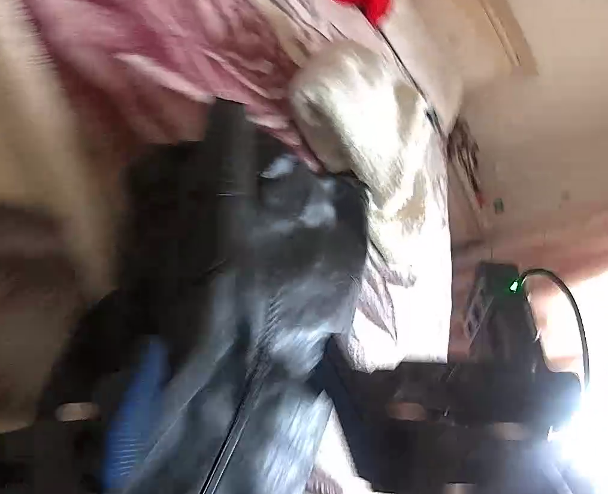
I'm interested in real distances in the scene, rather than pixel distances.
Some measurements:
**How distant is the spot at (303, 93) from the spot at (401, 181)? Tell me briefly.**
The distance is about 18.9 cm.

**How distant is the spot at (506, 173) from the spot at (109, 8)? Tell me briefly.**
The distance is about 193.5 cm.

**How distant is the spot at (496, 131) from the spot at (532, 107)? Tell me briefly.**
The distance is about 23.1 cm.

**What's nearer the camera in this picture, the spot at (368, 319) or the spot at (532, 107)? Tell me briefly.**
The spot at (368, 319) is nearer the lens.

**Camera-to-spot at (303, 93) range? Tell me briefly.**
The camera is 43.2 cm from the spot at (303, 93).

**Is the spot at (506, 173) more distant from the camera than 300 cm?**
No.

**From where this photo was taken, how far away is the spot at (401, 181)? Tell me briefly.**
It's roughly 51.7 cm from the lens.

